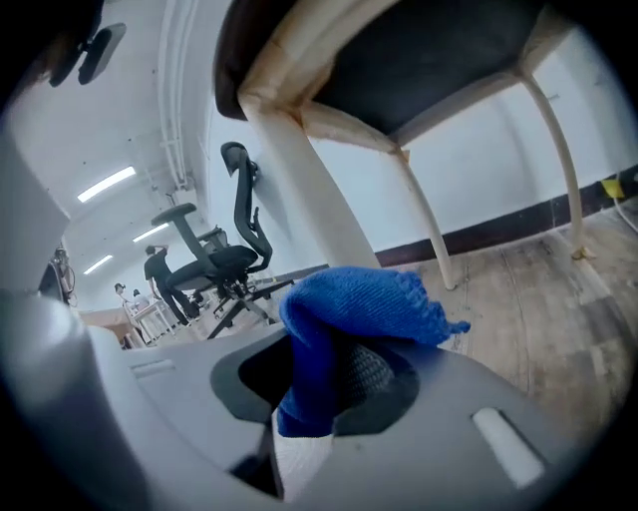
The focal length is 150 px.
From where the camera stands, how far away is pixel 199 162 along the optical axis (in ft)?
7.205

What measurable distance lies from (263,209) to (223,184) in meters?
1.049

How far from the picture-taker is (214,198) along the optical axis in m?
2.316

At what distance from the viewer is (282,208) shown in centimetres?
100.1

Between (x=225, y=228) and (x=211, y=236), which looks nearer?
(x=211, y=236)

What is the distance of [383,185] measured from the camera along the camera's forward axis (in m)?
0.493

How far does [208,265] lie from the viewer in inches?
24.81

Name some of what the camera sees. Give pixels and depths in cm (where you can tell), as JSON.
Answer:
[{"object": "leg", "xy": [300, 181]}, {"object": "cloth", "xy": [349, 298], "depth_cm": 7.5}, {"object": "office chair", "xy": [224, 260], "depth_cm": 67.2}]

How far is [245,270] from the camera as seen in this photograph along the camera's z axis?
2.829ft

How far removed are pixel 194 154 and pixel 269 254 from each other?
3.358 meters

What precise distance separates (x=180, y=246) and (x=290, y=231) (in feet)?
18.566

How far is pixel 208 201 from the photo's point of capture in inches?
110.96

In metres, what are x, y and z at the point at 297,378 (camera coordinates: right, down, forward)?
(-0.014, 0.084, 0.082)

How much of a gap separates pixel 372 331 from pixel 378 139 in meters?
0.264

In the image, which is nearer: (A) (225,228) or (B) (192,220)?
(A) (225,228)

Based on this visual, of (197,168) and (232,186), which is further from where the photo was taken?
(197,168)

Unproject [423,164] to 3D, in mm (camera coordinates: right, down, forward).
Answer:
(317, -270, 368)

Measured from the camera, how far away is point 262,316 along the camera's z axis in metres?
0.667
